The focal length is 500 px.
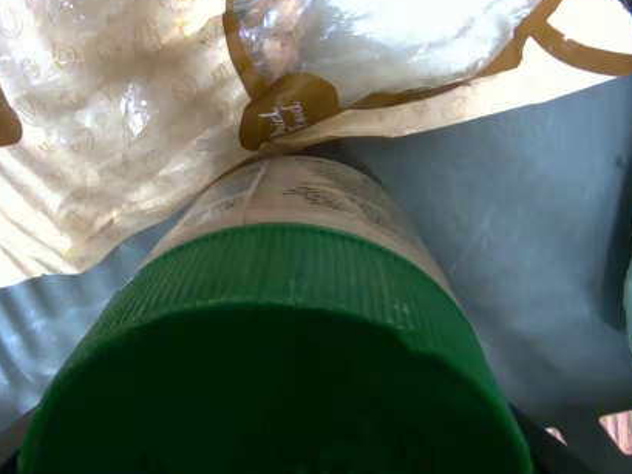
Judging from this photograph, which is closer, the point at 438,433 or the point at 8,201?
the point at 438,433

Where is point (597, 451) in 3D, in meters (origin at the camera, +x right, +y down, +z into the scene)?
(0.069, 0.053, 0.128)

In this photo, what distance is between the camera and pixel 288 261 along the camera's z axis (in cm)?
6.4

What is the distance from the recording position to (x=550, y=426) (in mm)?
139

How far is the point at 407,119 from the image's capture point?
0.120m

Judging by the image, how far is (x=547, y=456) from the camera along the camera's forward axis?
0.067 m

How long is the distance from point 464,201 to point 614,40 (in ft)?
0.159

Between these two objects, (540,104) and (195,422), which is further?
(540,104)

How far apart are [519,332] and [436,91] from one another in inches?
2.87

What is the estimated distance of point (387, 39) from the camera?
0.107 m

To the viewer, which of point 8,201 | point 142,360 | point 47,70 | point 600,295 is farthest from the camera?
point 600,295

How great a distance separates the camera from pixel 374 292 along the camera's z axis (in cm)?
6.3

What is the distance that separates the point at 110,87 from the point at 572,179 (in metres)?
0.112

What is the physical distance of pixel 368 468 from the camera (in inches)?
2.48

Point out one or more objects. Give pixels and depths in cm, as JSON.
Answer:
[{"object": "green ribbed lid", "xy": [283, 369], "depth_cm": 5.8}, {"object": "dark basket", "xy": [530, 184], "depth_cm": 13.2}]

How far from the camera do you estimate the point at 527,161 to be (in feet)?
0.424

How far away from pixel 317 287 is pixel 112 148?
68 millimetres

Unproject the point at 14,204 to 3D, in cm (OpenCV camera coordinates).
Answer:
(-7.3, -0.8, 11.7)
